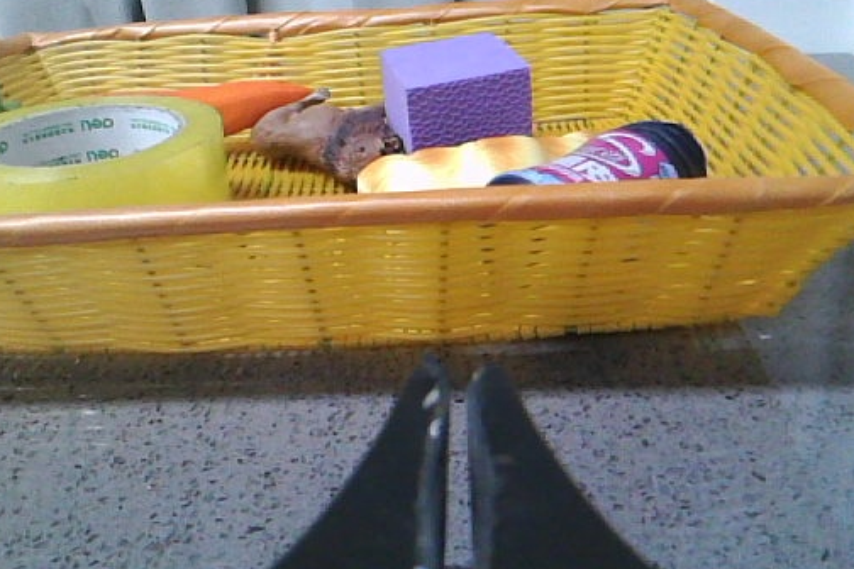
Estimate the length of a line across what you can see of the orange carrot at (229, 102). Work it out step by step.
True size ≈ 2.8 cm
Edges: (227, 82), (233, 133)
Size in pixels = √((233 − 227)² + (133 − 82)²) = 51 px
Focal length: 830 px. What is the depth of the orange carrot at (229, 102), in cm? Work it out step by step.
Distance from the camera = focal length × true size / size in pixels = 830 × 2.8 / 51 = 45.6 cm
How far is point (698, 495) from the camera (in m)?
0.224
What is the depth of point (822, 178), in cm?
22.1
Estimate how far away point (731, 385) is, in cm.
26.7
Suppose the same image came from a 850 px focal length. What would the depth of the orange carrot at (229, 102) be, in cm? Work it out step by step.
Distance from the camera = focal length × true size / size in pixels = 850 × 2.8 / 51 = 46.7 cm
